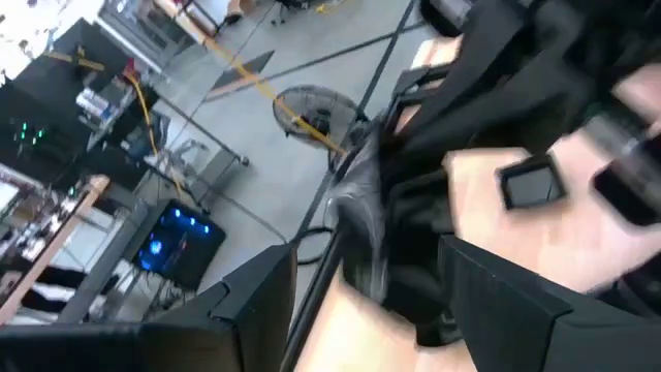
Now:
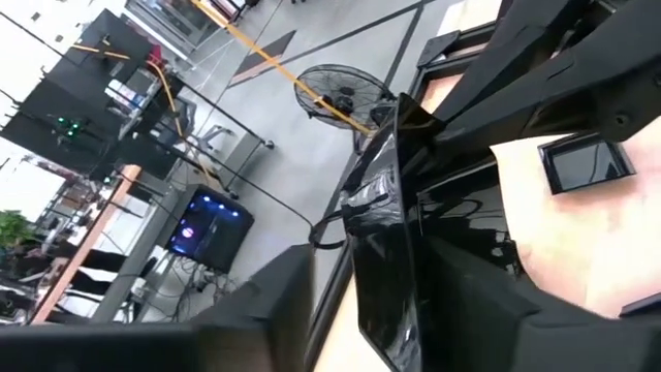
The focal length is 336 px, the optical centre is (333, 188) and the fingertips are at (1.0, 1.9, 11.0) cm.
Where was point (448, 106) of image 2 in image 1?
[409, 128]
